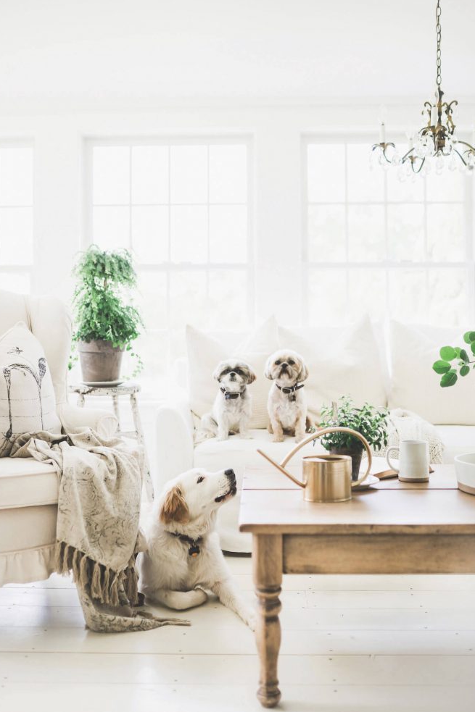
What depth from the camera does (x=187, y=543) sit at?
2059mm

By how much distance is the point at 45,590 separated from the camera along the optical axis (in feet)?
7.55

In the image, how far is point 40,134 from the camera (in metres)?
4.15

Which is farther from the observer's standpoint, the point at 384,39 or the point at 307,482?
the point at 384,39

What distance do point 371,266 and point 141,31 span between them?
206 centimetres

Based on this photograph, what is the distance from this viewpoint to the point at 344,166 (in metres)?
4.24

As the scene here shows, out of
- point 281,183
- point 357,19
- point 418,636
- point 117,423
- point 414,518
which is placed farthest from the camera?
point 281,183

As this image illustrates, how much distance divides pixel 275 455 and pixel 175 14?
87.2 inches

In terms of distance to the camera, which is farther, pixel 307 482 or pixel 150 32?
pixel 150 32

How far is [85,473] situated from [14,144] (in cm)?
312

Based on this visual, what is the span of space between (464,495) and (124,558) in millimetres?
1078

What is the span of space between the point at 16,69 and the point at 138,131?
2.77ft

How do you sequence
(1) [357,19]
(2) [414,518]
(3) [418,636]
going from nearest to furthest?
(2) [414,518] < (3) [418,636] < (1) [357,19]

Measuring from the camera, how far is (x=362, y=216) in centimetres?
425

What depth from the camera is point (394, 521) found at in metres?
1.47

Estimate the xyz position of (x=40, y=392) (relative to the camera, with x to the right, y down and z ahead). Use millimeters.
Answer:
(-738, 136, 2310)

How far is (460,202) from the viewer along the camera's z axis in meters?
4.21

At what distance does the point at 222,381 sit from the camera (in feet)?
9.40

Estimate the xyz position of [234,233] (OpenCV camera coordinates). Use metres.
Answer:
(-0.02, -0.85, 4.28)

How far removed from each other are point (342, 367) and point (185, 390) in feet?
2.79

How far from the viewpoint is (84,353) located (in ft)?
11.4

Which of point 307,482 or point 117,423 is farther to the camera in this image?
point 117,423

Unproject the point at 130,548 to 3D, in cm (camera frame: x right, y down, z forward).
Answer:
(-35, 64, 204)
